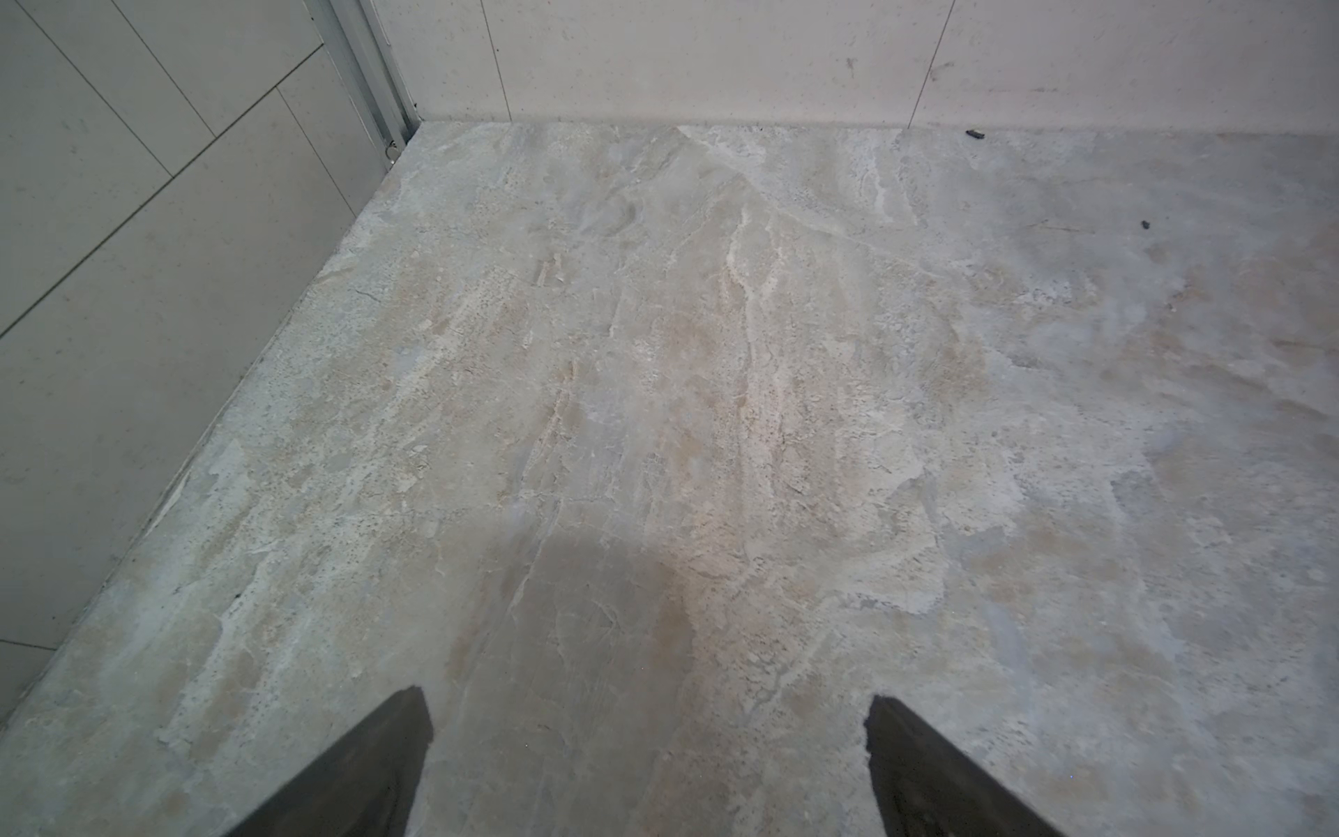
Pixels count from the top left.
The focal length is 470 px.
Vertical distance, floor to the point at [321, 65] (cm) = 3.9
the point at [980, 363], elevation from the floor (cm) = 0.0
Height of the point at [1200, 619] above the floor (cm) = 0.0
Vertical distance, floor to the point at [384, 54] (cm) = 3.2
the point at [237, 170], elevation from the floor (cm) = 3.1
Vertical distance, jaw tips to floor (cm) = 7.0
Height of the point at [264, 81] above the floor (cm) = 5.0
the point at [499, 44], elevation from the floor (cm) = 3.6
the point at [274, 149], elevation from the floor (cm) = 2.6
